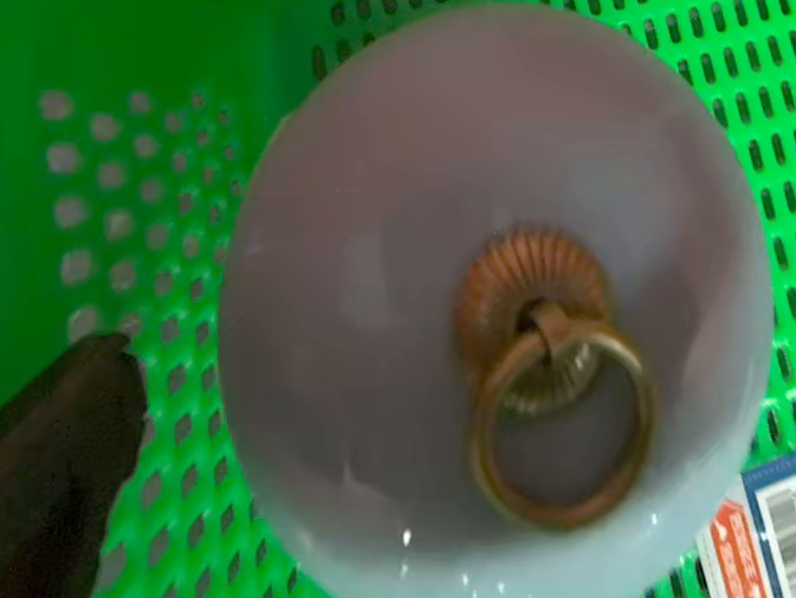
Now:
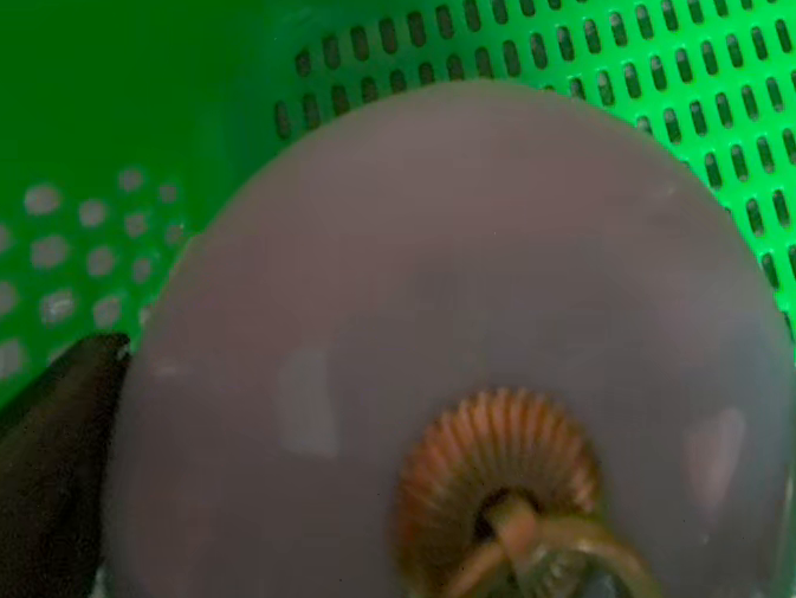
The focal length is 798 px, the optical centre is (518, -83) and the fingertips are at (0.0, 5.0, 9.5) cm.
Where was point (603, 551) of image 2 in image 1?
[616, 347]
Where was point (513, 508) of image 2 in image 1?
[549, 309]
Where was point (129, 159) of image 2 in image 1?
[201, 78]
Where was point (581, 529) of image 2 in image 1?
[601, 329]
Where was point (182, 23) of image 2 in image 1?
out of view
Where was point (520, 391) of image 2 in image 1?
[551, 229]
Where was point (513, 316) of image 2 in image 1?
[544, 175]
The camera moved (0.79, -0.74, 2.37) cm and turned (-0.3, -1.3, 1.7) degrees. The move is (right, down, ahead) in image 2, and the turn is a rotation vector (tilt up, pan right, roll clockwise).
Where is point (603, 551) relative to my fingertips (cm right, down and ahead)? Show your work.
Same point in image 1: (616, 347)
Lens distortion: small
Without the rotation = (616, 347) rotated by (0.3, 1.3, -1.7) degrees = (647, 340)
Disparity in y = 340 - 551 = -211 px
Pixels from centre = 340 - (-83) = 423 px
Depth = (focal length × move down - pixels from centre × move ahead) / disparity = (798 × (-0.74) - 423 × 2.37) / (-211) = (-590.52 - 1002.51) / (-211) = -1593.03 / (-211) = 7.5 cm
Right of the camera ≈ 0.8 cm
Down from the camera ≈ 5.6 cm
From the fingertips = (right, down, depth) - fingertips = (0.8, 5.6, 7.5) - (0.0, 5.0, 9.5) = (0.8, 0.6, -2.0) cm
Between the fingers? yes
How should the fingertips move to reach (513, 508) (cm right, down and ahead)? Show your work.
Same point in image 1: (549, 309)
Lens distortion: small
Without the rotation = (549, 309) rotated by (0.3, 1.3, -1.7) degrees = (579, 303)
Disparity in y = 303 - 508 = -205 px
Pixels from centre = 303 - (-83) = 386 px
Depth = (focal length × move down - pixels from centre × move ahead) / disparity = (798 × (-0.74) - 386 × 2.37) / (-205) = (-590.52 - 914.82) / (-205) = -1505.34 / (-205) = 7.3 cm
Right of the camera ≈ 0.0 cm
Down from the camera ≈ 5.1 cm
From the fingertips = (right, down, depth) - fingertips = (0.0, 5.1, 7.3) - (0.0, 5.0, 9.5) = (0.0, 0.1, -2.2) cm
Between the fingers? yes
